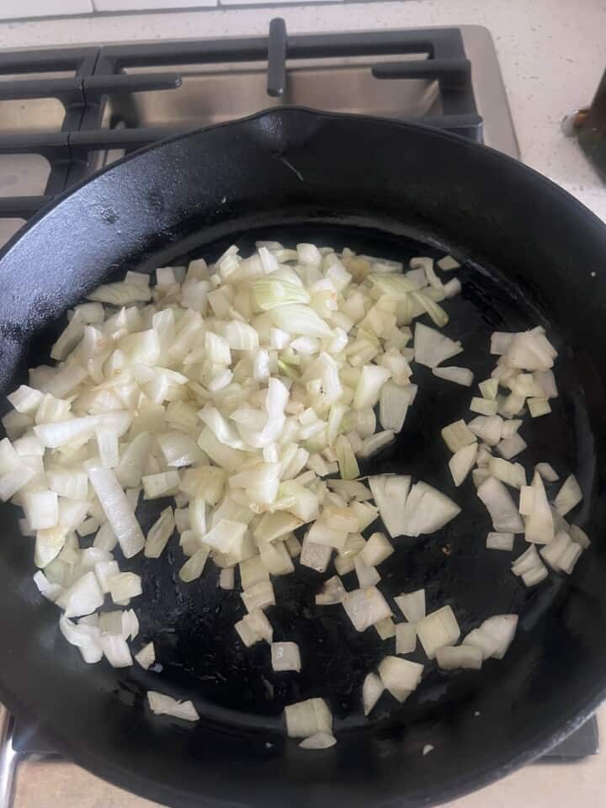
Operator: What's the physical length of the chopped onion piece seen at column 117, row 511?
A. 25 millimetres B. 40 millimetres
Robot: B
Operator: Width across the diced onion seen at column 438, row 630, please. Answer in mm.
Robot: 17 millimetres
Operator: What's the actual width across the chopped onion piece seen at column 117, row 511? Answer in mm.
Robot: 11 millimetres
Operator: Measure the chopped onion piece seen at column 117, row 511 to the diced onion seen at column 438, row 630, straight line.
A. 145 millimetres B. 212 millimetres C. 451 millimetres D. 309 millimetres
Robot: A
